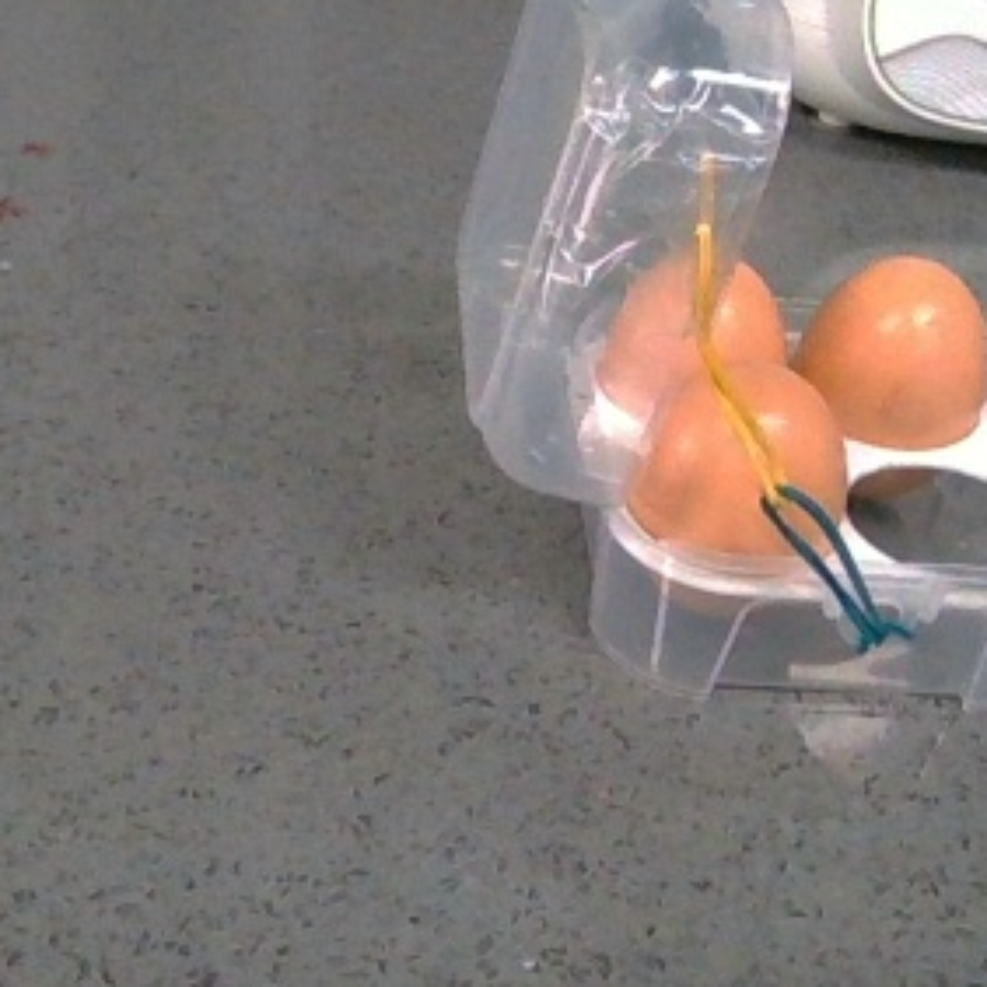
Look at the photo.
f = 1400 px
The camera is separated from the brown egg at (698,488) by 0.258 meters.
